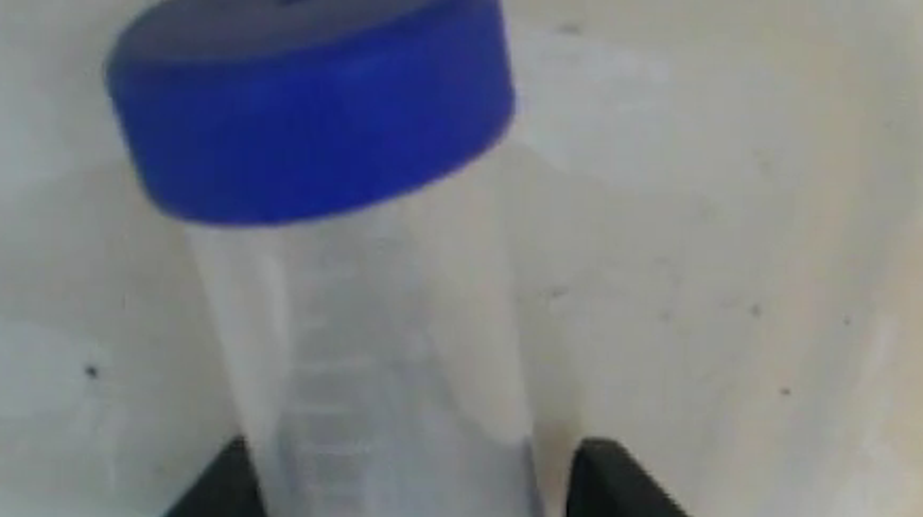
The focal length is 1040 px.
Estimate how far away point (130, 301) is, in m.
0.114
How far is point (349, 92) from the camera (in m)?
0.079
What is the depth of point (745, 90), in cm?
11.0
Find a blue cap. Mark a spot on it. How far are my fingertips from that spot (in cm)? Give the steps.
Where the fingertips would meet: pixel (426, 516), depth ≈ 12.0 cm
Blue cap: pixel (312, 81), depth ≈ 7.8 cm
Forward = object depth - fingertip depth = 7.8 - 12.0 = -4.2 cm
Right of the fingertips ≈ -0.8 cm
Down from the fingertips ≈ -4.4 cm
Straight-line distance = sqrt(forward^2 + right^2 + down^2) = sqrt((-4.2)^2 + (-0.8)^2 + (-4.4)^2) = 6.1 cm
